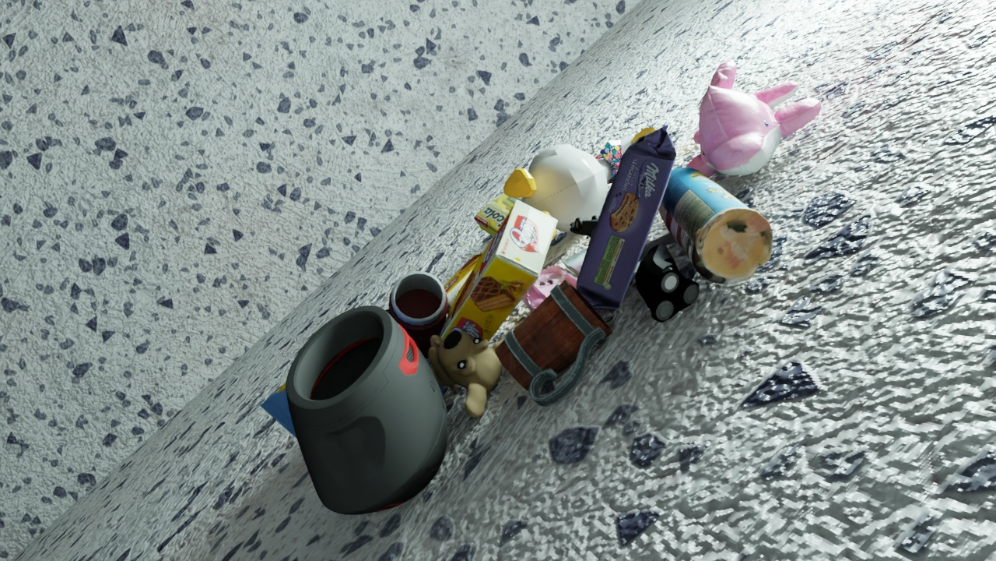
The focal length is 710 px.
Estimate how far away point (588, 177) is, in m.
1.093
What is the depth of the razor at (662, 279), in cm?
77.3
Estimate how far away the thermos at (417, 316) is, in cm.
108.4
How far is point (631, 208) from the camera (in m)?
0.762
